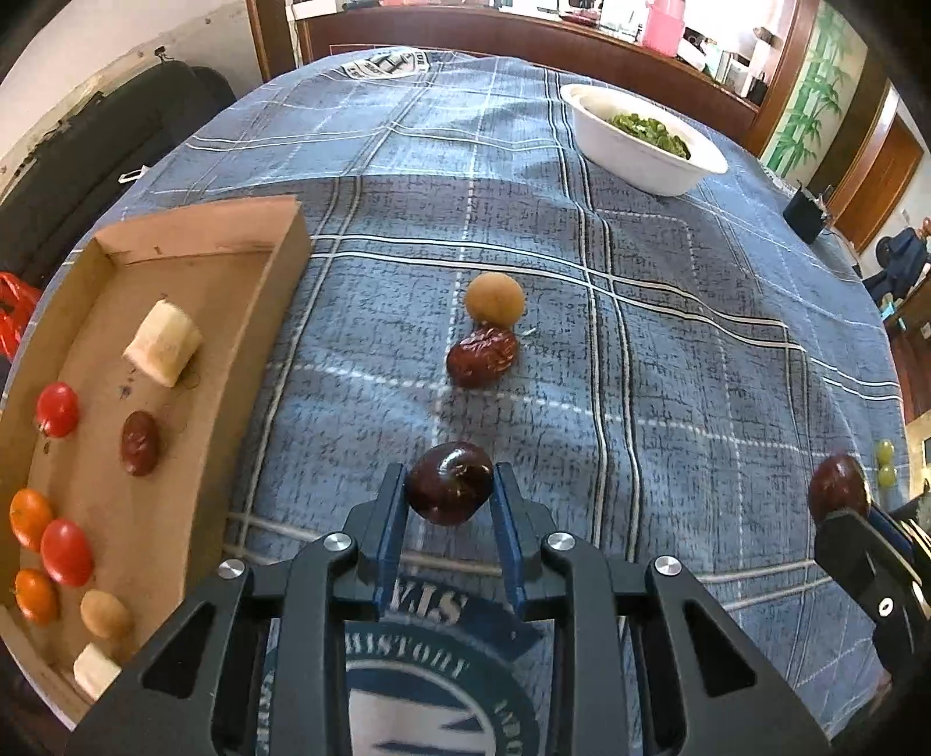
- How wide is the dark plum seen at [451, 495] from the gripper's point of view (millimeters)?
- I'd estimate 30mm.
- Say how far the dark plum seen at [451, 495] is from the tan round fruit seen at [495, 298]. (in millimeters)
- They're about 86mm apart.
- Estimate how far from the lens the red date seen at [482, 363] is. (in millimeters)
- Roughly 141mm from the viewpoint.
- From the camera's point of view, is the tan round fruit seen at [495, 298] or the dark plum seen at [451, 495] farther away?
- It would be the tan round fruit.
